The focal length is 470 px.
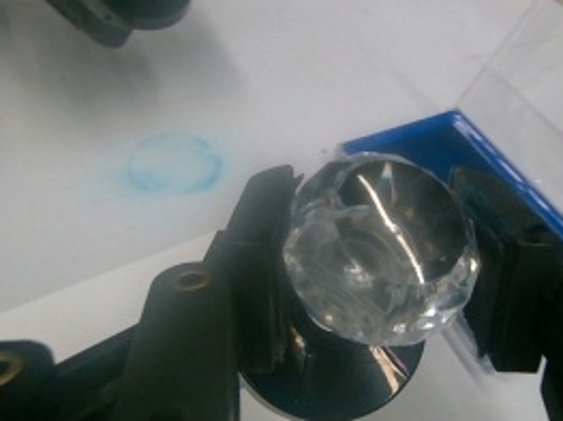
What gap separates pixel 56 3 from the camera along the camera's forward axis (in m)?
0.231

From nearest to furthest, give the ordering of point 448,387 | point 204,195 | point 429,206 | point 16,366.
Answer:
1. point 16,366
2. point 429,206
3. point 448,387
4. point 204,195

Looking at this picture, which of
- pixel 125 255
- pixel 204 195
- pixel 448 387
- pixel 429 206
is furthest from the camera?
pixel 204 195

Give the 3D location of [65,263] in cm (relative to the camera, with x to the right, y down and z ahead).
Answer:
(-9.5, 2.3, 21.9)

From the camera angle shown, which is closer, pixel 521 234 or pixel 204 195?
pixel 521 234

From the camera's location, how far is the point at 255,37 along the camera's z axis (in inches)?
13.13

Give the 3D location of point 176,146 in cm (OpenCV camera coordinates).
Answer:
(-5.7, -3.6, 26.6)

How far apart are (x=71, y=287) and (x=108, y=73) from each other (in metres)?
0.148

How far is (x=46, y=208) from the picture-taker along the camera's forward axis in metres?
0.235

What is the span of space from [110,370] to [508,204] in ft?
0.233

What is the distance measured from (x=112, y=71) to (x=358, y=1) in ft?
0.670

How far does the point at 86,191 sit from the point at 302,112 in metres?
0.130

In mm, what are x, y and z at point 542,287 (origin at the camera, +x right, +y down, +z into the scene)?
(43, 13, 72)

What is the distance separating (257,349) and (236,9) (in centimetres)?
32.6

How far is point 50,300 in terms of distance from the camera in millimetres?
208

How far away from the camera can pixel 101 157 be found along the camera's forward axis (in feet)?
0.843

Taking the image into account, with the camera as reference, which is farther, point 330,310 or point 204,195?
point 204,195

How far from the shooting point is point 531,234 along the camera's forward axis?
0.073 meters

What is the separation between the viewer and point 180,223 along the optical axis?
0.235 metres

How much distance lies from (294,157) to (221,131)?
46mm

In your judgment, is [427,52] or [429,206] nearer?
[429,206]

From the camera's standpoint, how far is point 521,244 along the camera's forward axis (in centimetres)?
7.0

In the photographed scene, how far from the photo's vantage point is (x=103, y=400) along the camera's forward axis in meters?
0.065
